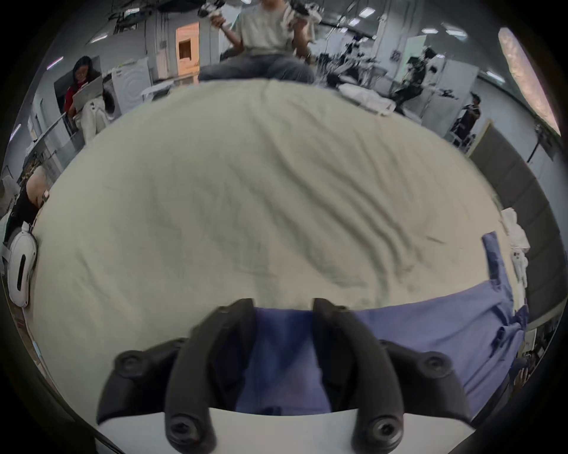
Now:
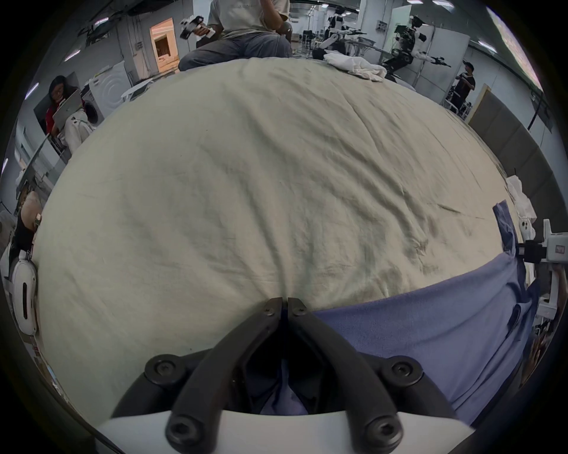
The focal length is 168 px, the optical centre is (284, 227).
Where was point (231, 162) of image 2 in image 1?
[255, 183]
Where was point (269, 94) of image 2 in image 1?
[288, 123]
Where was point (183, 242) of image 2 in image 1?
[209, 246]
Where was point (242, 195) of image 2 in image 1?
[264, 213]
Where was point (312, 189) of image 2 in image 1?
[321, 215]
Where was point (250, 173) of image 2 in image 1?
[271, 195]
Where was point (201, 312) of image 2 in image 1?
hidden
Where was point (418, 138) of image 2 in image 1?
[415, 175]
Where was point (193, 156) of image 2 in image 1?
[219, 170]
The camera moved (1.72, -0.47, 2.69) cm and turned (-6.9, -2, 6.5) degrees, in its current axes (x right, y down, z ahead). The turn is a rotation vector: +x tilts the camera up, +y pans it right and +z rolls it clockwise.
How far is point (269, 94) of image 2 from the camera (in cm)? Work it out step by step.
Match in image 1: (288, 123)
Lens distortion: too large to triangulate
Depth ≈ 22.7 cm
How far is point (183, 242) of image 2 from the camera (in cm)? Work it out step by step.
Match in image 1: (209, 246)
Lens distortion: too large to triangulate
Depth ≈ 11.1 cm
